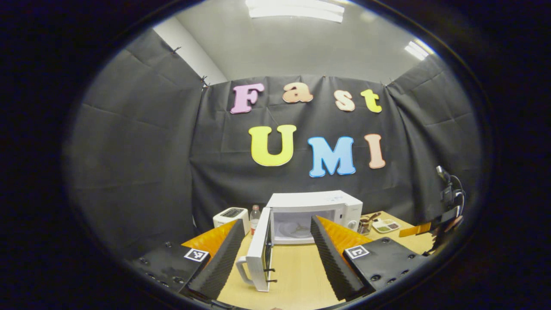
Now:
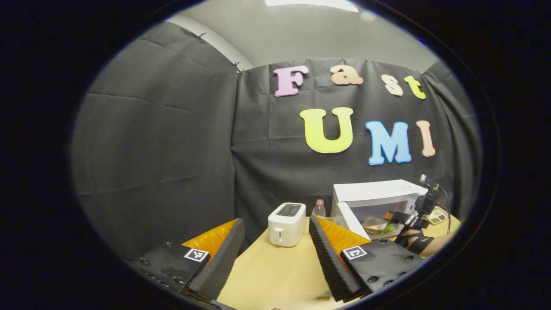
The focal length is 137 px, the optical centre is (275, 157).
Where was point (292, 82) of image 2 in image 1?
[247, 100]
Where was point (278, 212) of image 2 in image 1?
[222, 214]
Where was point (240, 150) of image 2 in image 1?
[197, 161]
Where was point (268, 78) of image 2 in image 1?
[228, 95]
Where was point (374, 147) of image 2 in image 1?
[315, 161]
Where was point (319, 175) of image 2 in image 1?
[263, 185]
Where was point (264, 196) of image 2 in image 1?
[216, 202]
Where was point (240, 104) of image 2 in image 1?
[200, 119]
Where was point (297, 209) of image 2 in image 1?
[239, 212]
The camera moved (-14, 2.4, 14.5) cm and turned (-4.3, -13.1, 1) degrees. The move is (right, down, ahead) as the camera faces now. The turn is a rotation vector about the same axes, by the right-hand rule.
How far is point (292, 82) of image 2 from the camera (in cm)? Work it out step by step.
Match in image 1: (247, 100)
Lens distortion: too large to triangulate
Estimated depth ~ 94.4 cm
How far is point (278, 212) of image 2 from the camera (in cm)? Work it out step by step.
Match in image 1: (222, 214)
Lens distortion: too large to triangulate
Estimated depth ~ 56.9 cm
